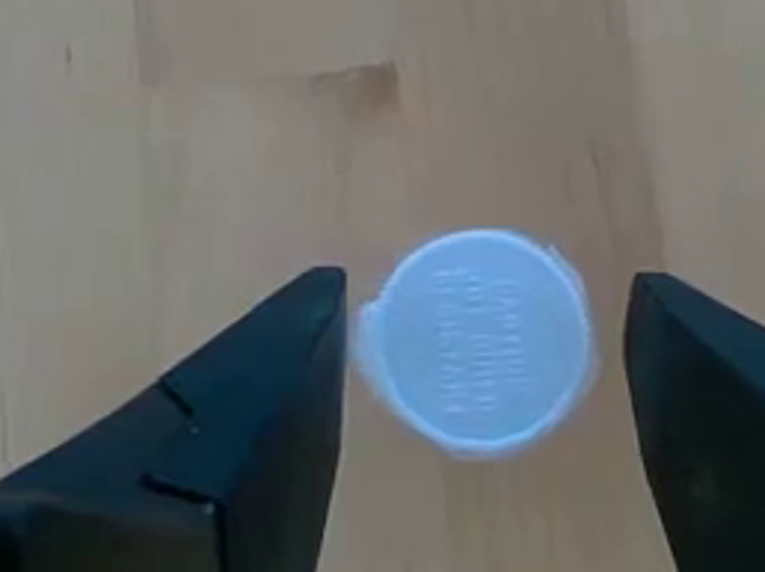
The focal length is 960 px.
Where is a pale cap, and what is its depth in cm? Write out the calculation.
Position in the image: (475, 339)
Endpoints: (403, 260), (562, 420)
Size in the image = √((562 − 403)² + (420 − 260)²) = 226 px
Actual size ≈ 2.8 cm
Distance = focal length × actual size ÷ size in the image = 960 × 2.8 ÷ 226 = 11.9 cm
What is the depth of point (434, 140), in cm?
18.4
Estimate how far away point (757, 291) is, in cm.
18.4
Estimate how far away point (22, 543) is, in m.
0.038
